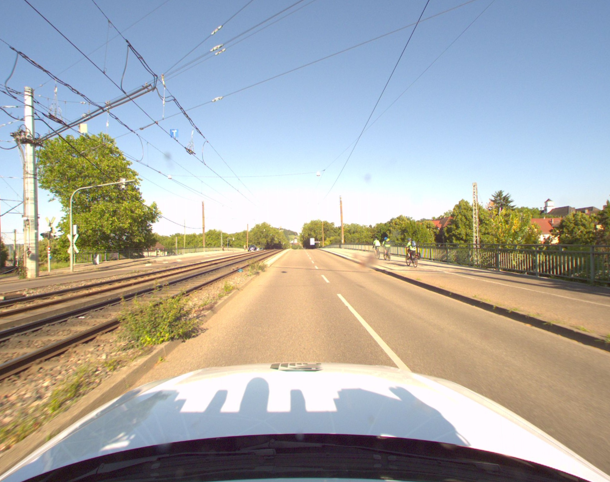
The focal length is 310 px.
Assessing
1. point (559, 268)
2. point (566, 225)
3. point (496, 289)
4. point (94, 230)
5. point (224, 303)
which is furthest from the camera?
point (566, 225)

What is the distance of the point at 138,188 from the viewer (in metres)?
38.2

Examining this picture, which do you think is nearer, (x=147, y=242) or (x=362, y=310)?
(x=362, y=310)

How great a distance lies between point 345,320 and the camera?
20.8 feet

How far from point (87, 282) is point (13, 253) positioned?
7231cm

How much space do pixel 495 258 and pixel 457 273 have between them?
2.46 metres

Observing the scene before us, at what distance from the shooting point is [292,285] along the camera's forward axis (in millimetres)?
11876

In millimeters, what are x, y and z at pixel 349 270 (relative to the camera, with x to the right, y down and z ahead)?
(2473, 1675, 18116)

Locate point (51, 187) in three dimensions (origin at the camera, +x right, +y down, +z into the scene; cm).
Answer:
(-2941, -607, 3480)

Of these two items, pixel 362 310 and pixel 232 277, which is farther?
pixel 232 277

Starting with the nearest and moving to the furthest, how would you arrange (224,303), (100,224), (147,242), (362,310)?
(362,310) → (224,303) → (100,224) → (147,242)

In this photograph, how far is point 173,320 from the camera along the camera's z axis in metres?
4.74

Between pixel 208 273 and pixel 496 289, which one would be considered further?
pixel 208 273

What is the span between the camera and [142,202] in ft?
111

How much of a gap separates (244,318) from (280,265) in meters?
15.8

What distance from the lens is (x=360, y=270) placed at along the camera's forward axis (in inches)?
716

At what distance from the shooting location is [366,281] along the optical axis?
12.8 m

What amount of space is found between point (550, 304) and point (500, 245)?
326 inches

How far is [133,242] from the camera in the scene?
37.5 meters

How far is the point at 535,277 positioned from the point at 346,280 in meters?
6.85

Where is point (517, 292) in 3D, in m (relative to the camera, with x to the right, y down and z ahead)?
(5.79, 1.41, 8.82)

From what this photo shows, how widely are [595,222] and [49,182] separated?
103751mm

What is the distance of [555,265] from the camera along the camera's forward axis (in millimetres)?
11261
